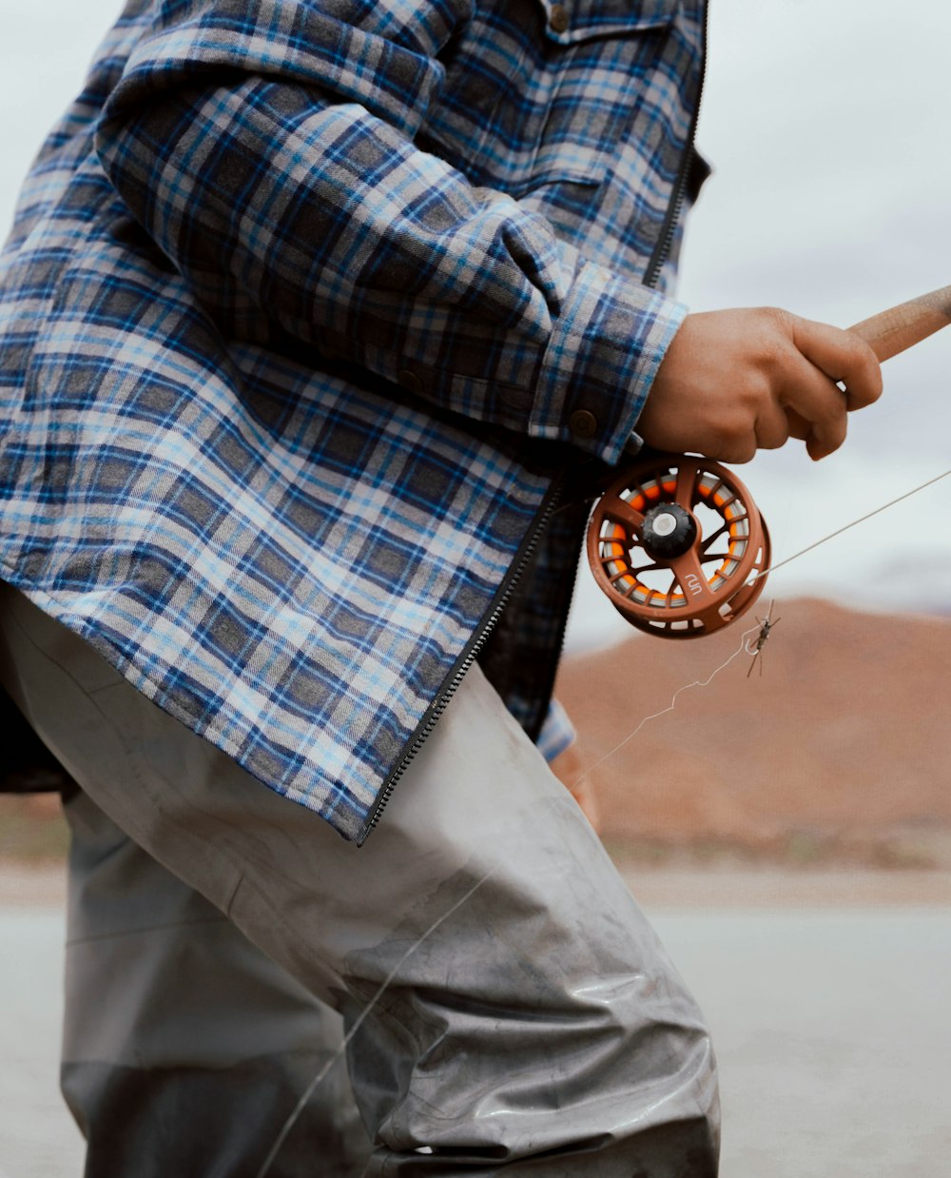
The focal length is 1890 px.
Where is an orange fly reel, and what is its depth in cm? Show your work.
Position in the image: (679, 545)
Edge pixels: (625, 473), (733, 618)
Size in pixels = √((733 − 625)² + (618 − 473)²) = 181 px
Physical size ≈ 9.0 cm
Distance = focal length × physical size / size in pixels = 1890 × 9.0 / 181 = 94.0 cm
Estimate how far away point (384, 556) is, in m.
0.94
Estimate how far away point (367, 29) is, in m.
0.93
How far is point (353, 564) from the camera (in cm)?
93.6
